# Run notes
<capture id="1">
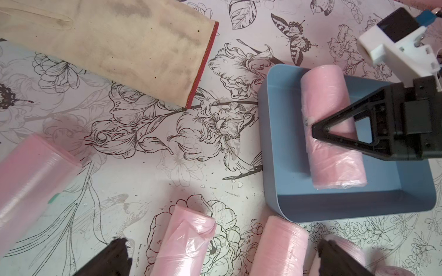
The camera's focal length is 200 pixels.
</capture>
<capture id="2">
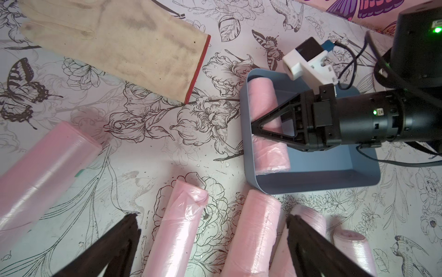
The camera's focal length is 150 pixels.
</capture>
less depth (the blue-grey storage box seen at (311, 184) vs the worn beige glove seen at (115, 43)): The worn beige glove.
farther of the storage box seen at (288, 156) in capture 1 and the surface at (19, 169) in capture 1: The storage box seen at (288, 156) in capture 1.
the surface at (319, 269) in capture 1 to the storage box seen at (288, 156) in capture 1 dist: 18.5 centimeters.
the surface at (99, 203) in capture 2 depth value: 19.0 centimeters.
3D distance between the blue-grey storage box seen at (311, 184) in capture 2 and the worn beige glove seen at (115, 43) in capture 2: 36.5 centimeters.
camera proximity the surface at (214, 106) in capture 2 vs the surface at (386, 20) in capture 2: The surface at (214, 106) in capture 2.
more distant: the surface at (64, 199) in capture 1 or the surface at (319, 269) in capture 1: The surface at (64, 199) in capture 1.
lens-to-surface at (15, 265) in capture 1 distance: 17.9 centimeters.
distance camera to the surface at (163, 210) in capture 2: 20.9 centimeters.
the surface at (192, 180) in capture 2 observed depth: 22.7 centimeters.
